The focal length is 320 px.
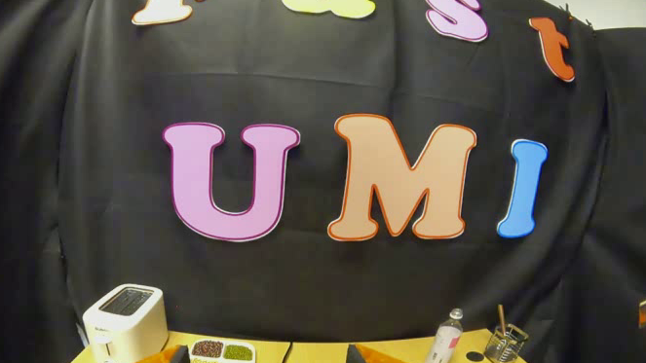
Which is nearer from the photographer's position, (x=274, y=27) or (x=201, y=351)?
(x=201, y=351)

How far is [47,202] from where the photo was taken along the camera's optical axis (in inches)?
21.85

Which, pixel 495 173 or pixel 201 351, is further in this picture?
pixel 495 173

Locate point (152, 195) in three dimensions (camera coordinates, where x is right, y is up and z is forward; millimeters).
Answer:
(-386, -29, 632)

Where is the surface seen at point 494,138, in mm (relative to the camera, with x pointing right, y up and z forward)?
(425, 127, 679)

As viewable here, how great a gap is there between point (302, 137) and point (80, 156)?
21.70 inches

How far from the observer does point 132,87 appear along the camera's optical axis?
61.3cm

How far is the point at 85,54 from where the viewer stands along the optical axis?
593 mm

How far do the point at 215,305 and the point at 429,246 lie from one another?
539mm

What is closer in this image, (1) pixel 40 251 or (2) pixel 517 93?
(1) pixel 40 251

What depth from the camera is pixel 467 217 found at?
0.697 meters

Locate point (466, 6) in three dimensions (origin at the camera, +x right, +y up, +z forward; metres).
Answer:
(0.421, 0.555, 0.666)

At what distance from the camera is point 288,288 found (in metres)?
0.676

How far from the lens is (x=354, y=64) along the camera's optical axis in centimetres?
64.4

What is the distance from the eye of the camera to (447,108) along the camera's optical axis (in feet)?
2.179

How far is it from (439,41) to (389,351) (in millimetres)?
872

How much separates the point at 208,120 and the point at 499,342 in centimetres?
92.5

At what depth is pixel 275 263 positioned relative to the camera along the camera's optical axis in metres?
0.663

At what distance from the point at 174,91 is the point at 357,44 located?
0.429 meters

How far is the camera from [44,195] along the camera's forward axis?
546 millimetres

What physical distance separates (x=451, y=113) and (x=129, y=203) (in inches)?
31.07
